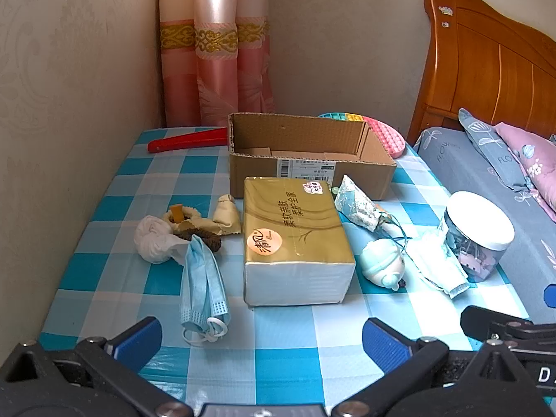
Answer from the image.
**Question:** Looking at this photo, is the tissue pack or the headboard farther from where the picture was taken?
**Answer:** headboard

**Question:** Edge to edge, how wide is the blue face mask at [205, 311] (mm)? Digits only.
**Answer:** 36

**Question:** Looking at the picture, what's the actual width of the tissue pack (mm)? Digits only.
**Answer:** 93

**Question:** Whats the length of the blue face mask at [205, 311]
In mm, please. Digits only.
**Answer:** 92

